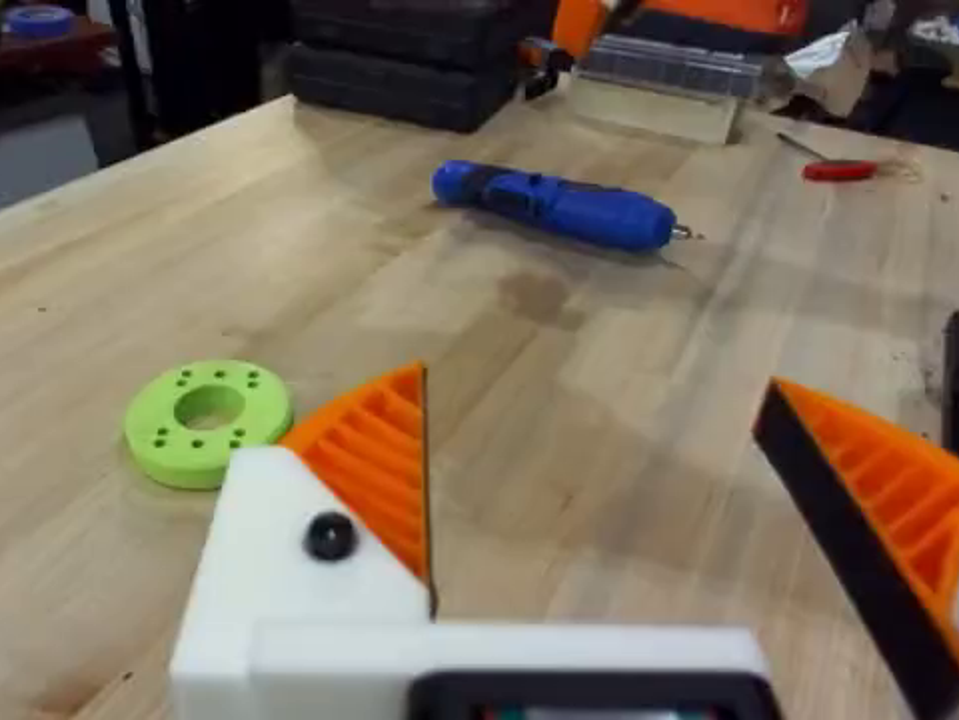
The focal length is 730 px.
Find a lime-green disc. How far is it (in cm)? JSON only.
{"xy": [210, 409], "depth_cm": 41.9}
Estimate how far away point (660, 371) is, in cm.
47.3
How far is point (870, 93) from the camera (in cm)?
141.3
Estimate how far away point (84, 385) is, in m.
0.442
